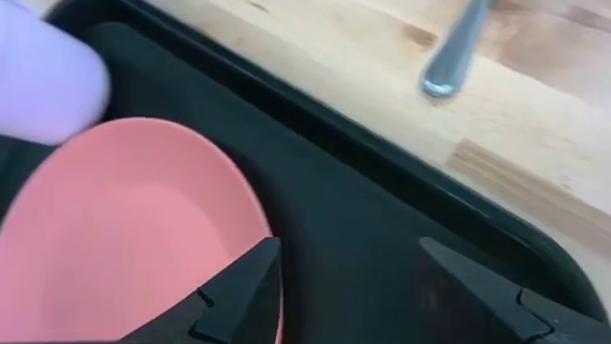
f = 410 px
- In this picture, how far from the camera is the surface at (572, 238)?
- Its depth is about 19.6 centimetres.
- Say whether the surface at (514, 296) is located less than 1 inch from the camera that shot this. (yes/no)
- No.
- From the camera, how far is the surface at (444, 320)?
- 8.5 centimetres, roughly.
